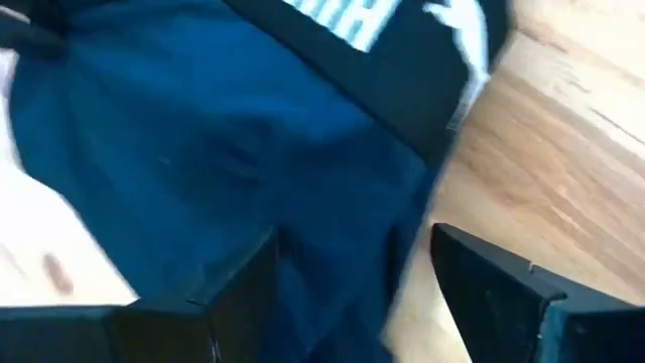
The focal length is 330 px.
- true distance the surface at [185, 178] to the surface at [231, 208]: 2.6 cm.
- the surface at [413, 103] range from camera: 10.7 cm.
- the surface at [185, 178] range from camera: 14.6 cm.
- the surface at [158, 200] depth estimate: 15.3 cm.
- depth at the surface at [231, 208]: 14.0 cm.
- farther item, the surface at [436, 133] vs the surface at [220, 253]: The surface at [220, 253].
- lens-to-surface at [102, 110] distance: 16.0 cm.
